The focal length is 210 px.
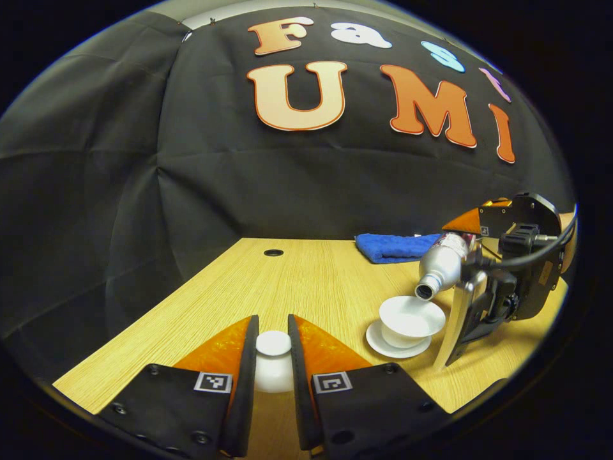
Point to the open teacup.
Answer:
(410, 317)

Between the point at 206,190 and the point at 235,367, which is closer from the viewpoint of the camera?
the point at 235,367

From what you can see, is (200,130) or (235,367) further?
(200,130)

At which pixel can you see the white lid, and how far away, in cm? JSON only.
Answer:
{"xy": [274, 344], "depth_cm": 10.4}

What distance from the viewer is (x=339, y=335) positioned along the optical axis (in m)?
0.239

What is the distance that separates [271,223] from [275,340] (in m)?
0.557

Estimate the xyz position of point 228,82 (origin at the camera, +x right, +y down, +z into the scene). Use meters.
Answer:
(-0.217, -0.548, 0.462)

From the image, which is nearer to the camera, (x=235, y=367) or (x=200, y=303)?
(x=235, y=367)

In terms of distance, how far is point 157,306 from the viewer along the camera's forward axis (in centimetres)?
24.3

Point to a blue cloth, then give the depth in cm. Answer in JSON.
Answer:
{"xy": [392, 246], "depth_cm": 50.8}

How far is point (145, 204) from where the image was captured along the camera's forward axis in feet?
1.489

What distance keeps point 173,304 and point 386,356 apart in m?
0.327

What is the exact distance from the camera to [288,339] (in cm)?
11.0

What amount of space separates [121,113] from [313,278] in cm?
69.3

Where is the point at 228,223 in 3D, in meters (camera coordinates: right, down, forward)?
(-0.254, -0.026, 0.632)

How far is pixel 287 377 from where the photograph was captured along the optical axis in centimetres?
7.8

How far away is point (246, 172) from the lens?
58.0cm

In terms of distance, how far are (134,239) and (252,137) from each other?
1.599ft

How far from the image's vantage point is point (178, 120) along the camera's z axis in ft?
1.523

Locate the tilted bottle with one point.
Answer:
(442, 271)

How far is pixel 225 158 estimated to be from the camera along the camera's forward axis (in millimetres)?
553
